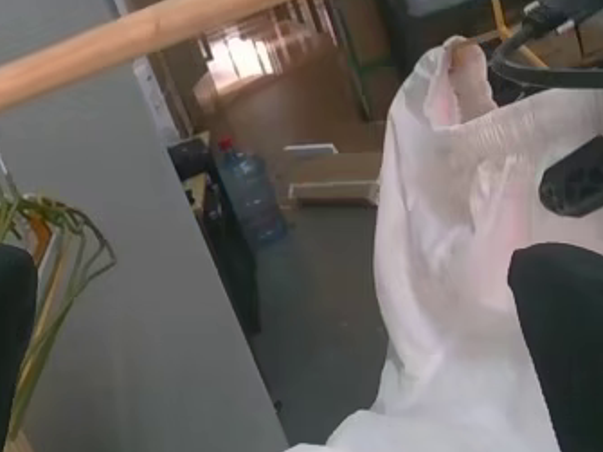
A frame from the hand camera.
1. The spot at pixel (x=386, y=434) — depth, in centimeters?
That's 46.5 centimeters.
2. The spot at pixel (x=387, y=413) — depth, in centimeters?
That's 48.0 centimeters.
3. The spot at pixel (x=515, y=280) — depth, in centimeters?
That's 11.1 centimeters.
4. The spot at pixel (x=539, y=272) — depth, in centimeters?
That's 10.1 centimeters.
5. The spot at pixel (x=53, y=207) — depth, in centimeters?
That's 55.1 centimeters.
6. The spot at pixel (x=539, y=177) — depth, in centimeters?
That's 36.8 centimeters.
